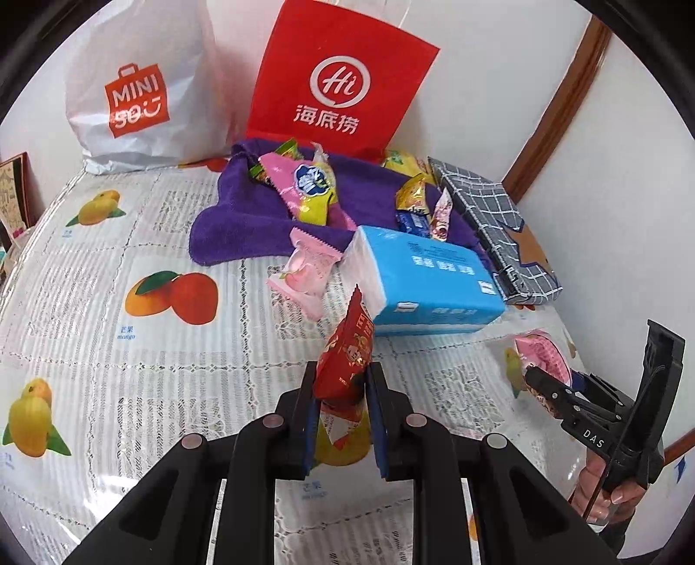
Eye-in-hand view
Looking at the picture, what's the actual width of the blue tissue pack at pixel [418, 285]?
Roughly 9.2 centimeters.
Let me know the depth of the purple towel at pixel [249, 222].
Somewhere near 21.6 centimeters.
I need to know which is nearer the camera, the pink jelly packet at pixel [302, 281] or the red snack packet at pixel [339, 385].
The red snack packet is nearer.
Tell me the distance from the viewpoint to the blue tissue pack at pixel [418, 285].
The camera is 20.5 centimeters from the blue tissue pack at pixel [418, 285].
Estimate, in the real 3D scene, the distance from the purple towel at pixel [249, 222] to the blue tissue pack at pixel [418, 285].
It's about 15.2 centimeters.
